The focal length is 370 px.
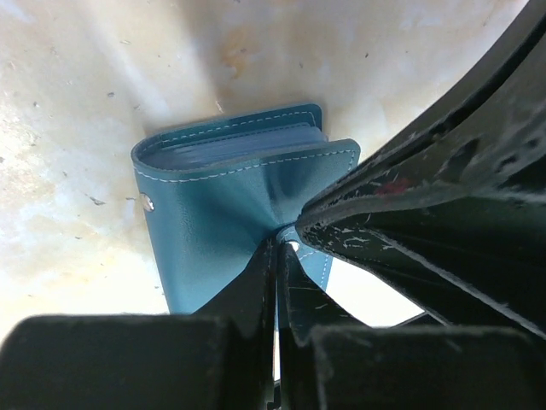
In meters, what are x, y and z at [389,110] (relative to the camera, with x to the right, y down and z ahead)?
(0.047, -0.038, 0.149)

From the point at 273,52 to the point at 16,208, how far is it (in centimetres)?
10.3

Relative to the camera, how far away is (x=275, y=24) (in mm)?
117

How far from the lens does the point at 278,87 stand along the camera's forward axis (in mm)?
129

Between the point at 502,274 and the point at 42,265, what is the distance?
0.505ft

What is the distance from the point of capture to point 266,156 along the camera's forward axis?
0.395 ft

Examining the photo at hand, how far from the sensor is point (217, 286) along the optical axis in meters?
0.148

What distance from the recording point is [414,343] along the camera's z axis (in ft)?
0.105

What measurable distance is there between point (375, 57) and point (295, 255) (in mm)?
77

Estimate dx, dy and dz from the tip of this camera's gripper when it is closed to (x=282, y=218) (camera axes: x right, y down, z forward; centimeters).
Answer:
(0.3, -1.4, -0.9)

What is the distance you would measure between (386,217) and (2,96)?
0.373 feet

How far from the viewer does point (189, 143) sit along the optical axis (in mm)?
126

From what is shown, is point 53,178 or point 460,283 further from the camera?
point 53,178

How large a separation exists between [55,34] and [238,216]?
0.076 metres

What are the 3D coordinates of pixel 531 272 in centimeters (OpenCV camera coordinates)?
(5.6, 1.5, 7.9)

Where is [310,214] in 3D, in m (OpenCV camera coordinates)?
(0.012, 0.003, 0.118)

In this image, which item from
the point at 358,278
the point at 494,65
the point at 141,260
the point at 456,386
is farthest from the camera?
the point at 358,278

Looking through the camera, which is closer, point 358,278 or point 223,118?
point 223,118

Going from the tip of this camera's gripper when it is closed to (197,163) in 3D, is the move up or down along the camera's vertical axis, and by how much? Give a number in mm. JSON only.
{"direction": "up", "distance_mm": 33}

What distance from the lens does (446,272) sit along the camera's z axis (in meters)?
0.088

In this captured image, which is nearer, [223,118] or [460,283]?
[460,283]

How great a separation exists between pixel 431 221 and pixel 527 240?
0.064 feet

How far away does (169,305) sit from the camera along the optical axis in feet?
0.523

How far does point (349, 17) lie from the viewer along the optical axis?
0.401 ft

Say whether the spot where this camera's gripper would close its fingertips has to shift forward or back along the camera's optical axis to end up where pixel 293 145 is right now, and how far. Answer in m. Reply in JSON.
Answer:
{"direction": "back", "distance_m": 0.022}

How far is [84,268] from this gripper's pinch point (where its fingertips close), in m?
0.078

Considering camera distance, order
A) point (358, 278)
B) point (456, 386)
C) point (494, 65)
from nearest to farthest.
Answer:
1. point (456, 386)
2. point (494, 65)
3. point (358, 278)
